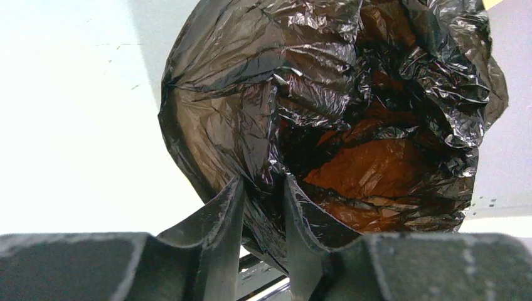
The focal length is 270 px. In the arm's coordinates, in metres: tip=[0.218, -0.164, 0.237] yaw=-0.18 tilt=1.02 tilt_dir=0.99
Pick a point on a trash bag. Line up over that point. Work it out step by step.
Trash bag: at (340, 93)
Spot straight below the gripper: (264, 183)
Gap right in the image ≈ 0.037 m
Gap up in the image ≈ 0.049 m
Image right, in the arm's axes = (cos(yaw), sin(yaw)) = (cos(-0.18), sin(-0.18)) = (0.984, -0.179)
Image up, in the arm's axes = (-sin(yaw), cos(yaw)) = (0.179, 0.984)
Move = gap right × image right + gap up × image up = 0.037 × (0.984, -0.179) + 0.049 × (0.179, 0.984) = (0.045, 0.042) m
New position = tip + move = (0.218, -0.164) + (0.045, 0.042) = (0.263, -0.122) m
Length of the move = √(0.045² + 0.042²) = 0.062 m
Lined up already (within 0.02 m)? 0.062 ≥ 0.02, so no
